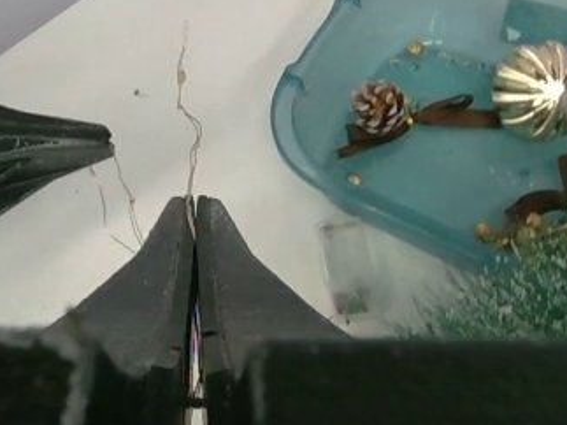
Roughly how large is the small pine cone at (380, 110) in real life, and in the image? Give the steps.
True size ≈ 4.5 cm
Edges: (380, 81), (380, 136)
Size in the image = 136 − 81 = 55 px
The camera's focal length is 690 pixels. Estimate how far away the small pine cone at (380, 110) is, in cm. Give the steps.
Distance from the camera = focal length × true size / size in the image = 690 × 4.5 / 55 = 56.5 cm
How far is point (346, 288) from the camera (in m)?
0.505
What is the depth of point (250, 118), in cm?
61.7
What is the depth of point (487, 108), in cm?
57.4
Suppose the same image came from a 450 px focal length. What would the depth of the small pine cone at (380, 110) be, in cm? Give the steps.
Distance from the camera = focal length × true size / size in the image = 450 × 4.5 / 55 = 36.8 cm
